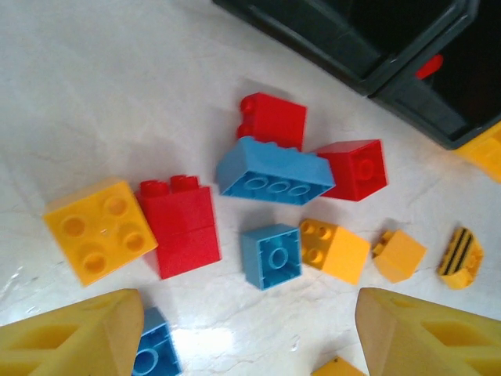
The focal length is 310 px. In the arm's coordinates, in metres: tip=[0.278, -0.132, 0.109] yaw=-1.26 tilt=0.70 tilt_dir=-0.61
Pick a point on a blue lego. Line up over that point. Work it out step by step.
Blue lego: at (256, 170)
Spot straight below the gripper: (176, 259)
Error right in the picture ≈ 0.042 m
Error up in the picture ≈ 0.041 m
Picture right, in the arm's axes = (cos(yaw), sin(yaw)) = (cos(-1.26), sin(-1.26)) = (0.306, -0.952)
Picture up, in the arm's axes = (-sin(yaw), cos(yaw)) = (0.952, 0.306)
Move = error right × picture right + error up × picture up = 0.042 × (0.306, -0.952) + 0.041 × (0.952, 0.306) = (0.052, -0.027) m
Goal = tip + move = (0.278, -0.132) + (0.052, -0.027) = (0.330, -0.159) m
Length of the move = √(0.052² + (-0.027)²) = 0.059 m
Lined up to begin with (within 0.02 m)? 0.059 ≥ 0.02, so no
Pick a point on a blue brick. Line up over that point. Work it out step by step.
Blue brick: at (157, 359)
Spot straight below the gripper: (176, 259)
Error right in the picture ≈ -0.005 m
Error up in the picture ≈ -0.056 m
Picture right, in the arm's axes = (cos(yaw), sin(yaw)) = (cos(-1.26), sin(-1.26)) = (0.306, -0.952)
Picture up, in the arm's axes = (-sin(yaw), cos(yaw)) = (0.952, 0.306)
Move = error right × picture right + error up × picture up = -0.005 × (0.306, -0.952) + (-0.056) × (0.952, 0.306) = (-0.055, -0.012) m
Goal = tip + move = (0.278, -0.132) + (-0.055, -0.012) = (0.223, -0.144) m
Length of the move = √((-0.055)² + (-0.012)²) = 0.056 m
Lined up to begin with (within 0.02 m)? 0.056 ≥ 0.02, so no
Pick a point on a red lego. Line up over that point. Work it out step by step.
Red lego: at (272, 119)
Spot straight below the gripper: (176, 259)
Error right in the picture ≈ 0.066 m
Error up in the picture ≈ 0.071 m
Picture right, in the arm's axes = (cos(yaw), sin(yaw)) = (cos(-1.26), sin(-1.26)) = (0.306, -0.952)
Picture up, in the arm's axes = (-sin(yaw), cos(yaw)) = (0.952, 0.306)
Move = error right × picture right + error up × picture up = 0.066 × (0.306, -0.952) + 0.071 × (0.952, 0.306) = (0.088, -0.041) m
Goal = tip + move = (0.278, -0.132) + (0.088, -0.041) = (0.366, -0.173) m
Length of the move = √(0.088² + (-0.041)²) = 0.097 m
Lined up to begin with (within 0.02 m)? 0.097 ≥ 0.02, so no
